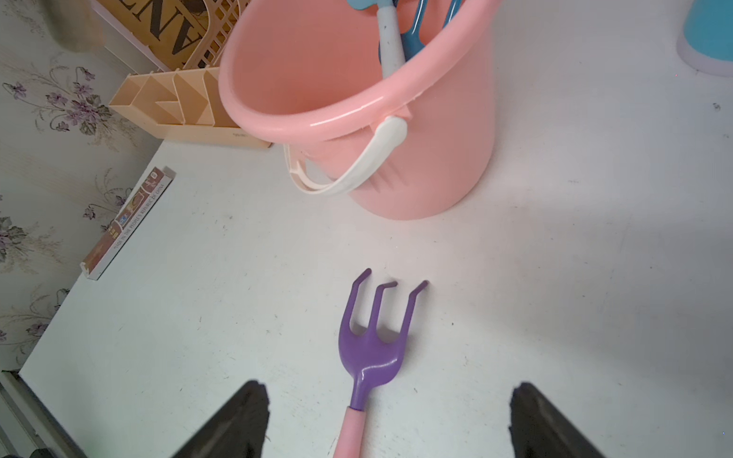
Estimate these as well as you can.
Prompt: How far away from the viewer does pixel <432, 214> sit?
Response: approx. 0.315 m

Prompt: I'm wondering how far pixel <477, 170> is from pixel <337, 220>.
Response: approx. 0.168 m

Prompt: How far back from the lens is pixel <437, 367>?
Response: approx. 0.270 m

